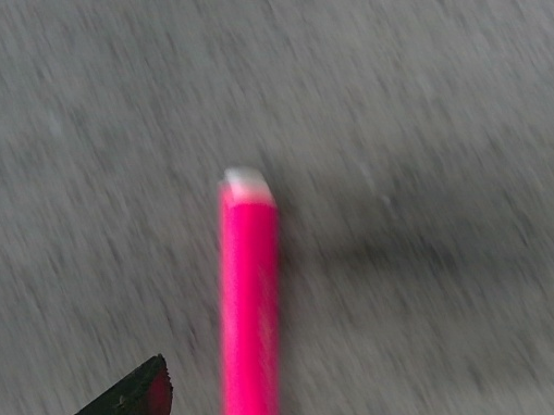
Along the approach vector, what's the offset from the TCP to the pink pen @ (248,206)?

Still 6.9 centimeters.

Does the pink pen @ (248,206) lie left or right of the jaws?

Hmm, left.

